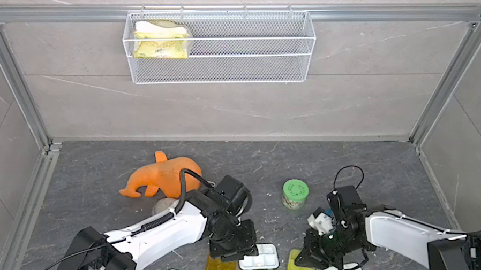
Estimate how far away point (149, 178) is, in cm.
108.1
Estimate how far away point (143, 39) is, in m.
0.89
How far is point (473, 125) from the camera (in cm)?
102.7
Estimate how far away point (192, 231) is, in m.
0.63
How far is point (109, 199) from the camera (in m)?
1.09
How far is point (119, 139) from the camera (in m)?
1.25
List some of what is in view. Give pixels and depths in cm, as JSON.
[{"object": "green lidded jar", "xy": [294, 192], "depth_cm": 104.3}]
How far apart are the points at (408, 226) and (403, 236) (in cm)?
1.8
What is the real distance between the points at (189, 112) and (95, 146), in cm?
31.6
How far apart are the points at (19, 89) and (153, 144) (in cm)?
40.5
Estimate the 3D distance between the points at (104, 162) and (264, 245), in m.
0.54
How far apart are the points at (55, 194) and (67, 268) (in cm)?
64.7
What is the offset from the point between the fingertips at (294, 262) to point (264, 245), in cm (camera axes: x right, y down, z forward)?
-6.8, -3.2, 4.3
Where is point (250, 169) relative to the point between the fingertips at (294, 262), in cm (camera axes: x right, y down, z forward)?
-8.3, -22.5, 21.9
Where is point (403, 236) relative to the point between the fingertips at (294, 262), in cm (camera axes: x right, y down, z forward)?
10.2, -11.5, -32.2
